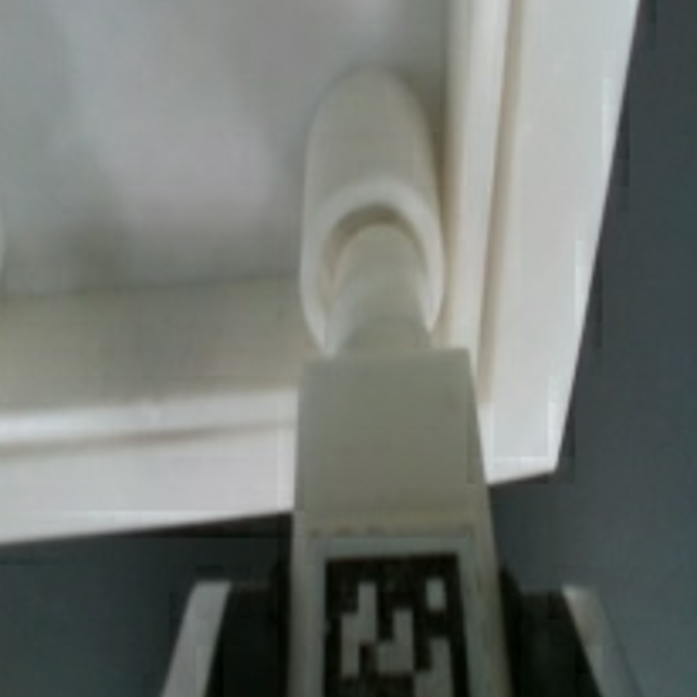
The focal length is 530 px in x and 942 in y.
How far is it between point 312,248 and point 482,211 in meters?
0.042

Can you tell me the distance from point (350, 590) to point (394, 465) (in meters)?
0.013

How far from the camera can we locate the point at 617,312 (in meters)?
0.166

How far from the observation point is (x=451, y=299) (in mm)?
134

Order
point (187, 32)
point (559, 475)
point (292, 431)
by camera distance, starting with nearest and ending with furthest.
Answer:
point (187, 32) → point (292, 431) → point (559, 475)

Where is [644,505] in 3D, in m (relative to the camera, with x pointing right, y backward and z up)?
(0.116, -0.206, -0.035)

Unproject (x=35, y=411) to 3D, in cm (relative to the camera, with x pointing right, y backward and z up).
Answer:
(-8.3, -14.4, -0.9)

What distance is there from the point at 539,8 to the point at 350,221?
0.138ft

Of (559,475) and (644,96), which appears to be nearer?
(644,96)

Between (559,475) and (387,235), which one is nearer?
(387,235)

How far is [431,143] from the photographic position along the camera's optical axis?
0.441 feet

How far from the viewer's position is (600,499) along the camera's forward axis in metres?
0.204

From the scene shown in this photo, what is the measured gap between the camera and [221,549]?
21.5 centimetres

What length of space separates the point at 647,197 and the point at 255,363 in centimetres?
11.3

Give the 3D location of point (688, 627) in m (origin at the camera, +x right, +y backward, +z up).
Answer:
(0.158, -0.244, -0.073)

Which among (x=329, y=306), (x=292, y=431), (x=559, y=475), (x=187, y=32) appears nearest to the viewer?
(x=329, y=306)

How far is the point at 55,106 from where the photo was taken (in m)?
0.135

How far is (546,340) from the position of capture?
13.3cm

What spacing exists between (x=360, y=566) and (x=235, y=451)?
0.262 ft

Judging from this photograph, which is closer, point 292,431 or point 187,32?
point 187,32

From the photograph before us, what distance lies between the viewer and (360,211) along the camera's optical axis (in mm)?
105

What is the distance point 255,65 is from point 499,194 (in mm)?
61

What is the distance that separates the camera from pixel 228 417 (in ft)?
0.475
